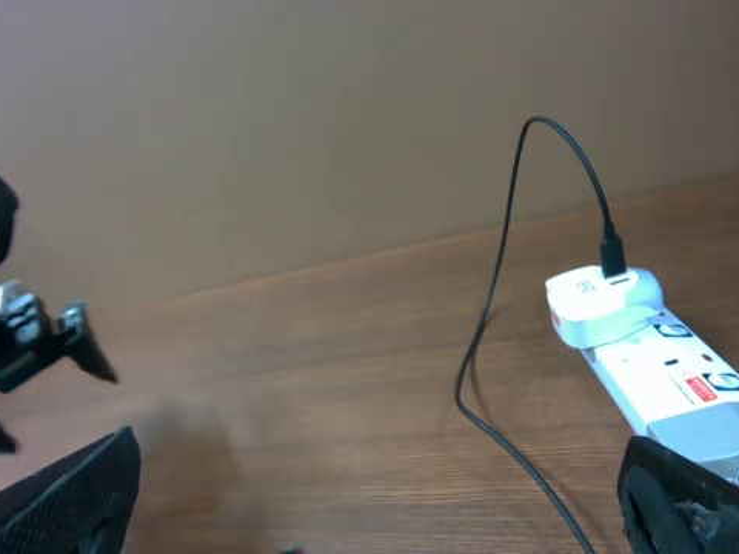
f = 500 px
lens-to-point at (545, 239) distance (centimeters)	53
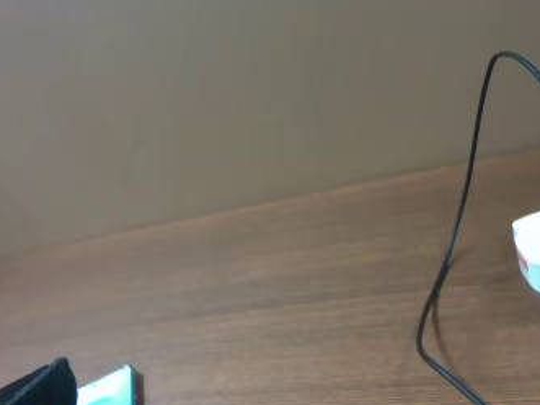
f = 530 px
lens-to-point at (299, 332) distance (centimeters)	43
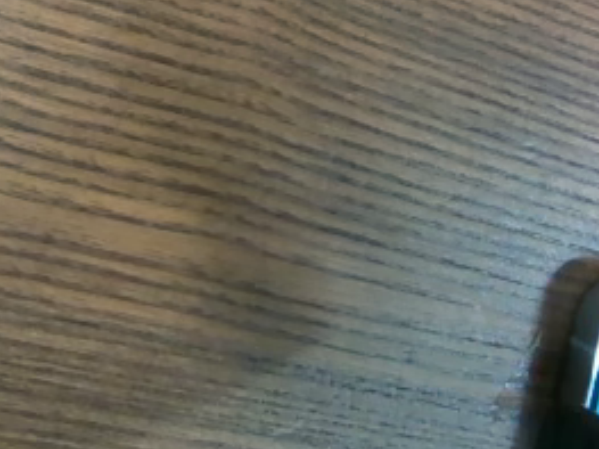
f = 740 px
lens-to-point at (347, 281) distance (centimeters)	12
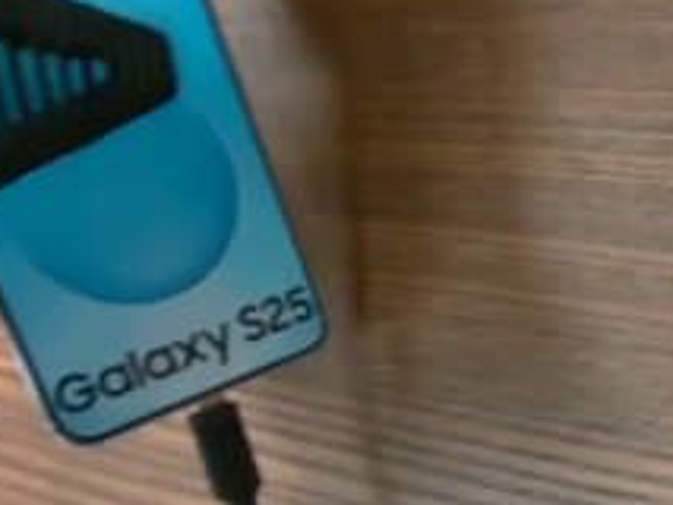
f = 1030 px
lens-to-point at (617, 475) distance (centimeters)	22
